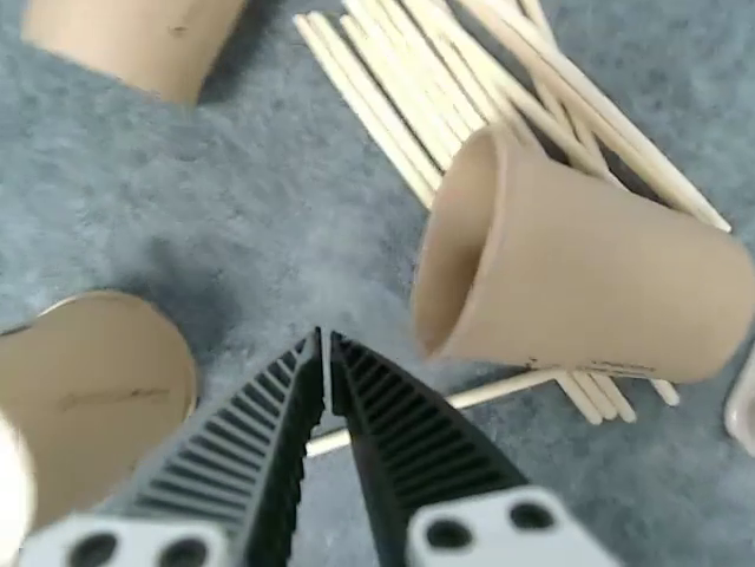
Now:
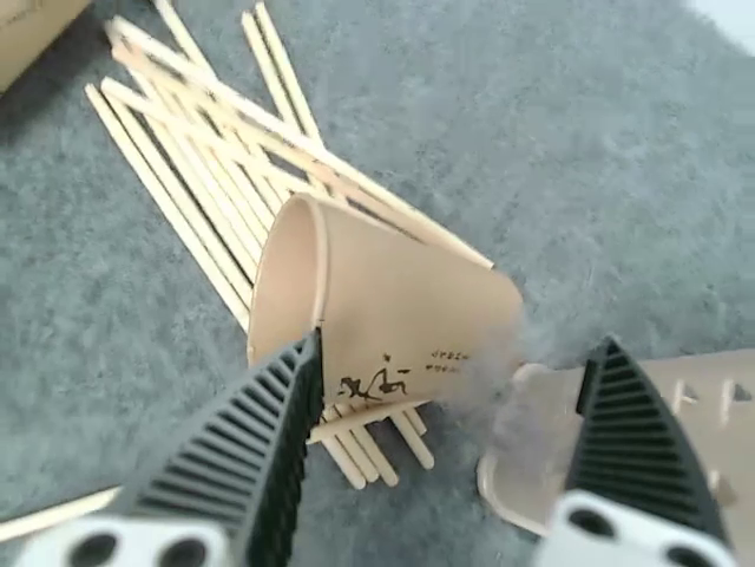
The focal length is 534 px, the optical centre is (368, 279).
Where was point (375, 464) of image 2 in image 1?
[613, 402]
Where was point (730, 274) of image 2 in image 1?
out of view
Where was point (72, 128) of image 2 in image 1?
[284, 68]
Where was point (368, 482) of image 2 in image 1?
[605, 419]
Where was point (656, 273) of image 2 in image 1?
out of view
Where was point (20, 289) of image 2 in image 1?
[262, 241]
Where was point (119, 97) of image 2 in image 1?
[323, 25]
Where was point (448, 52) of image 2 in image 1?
out of view
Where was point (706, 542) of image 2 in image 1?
on the gripper
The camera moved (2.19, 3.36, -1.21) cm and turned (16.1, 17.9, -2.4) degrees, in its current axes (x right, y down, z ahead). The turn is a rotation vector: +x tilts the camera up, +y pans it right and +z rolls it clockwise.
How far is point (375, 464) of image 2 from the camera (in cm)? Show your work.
In image 1: (613, 402)
Lens distortion: small
With the camera's turn undone = (613, 402) rotated by (-16.1, -17.9, 2.4) degrees = (437, 564)
Shift in y = 564 − 464 = 100 px
Pixels from centre = 564 − 279 = 285 px
Depth = (focal length × move down − pixels from centre × move ahead) ÷ shift = (534 × 3.36 − 285 × (-1.21)) ÷ 100 = (1794.24 − (-344.85)) ÷ 100 = 2139.09 ÷ 100 = 21.4 cm
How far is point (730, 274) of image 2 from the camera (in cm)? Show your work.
In image 1: out of view, so can't triangulate
Estimated depth ≈ 29.6 cm
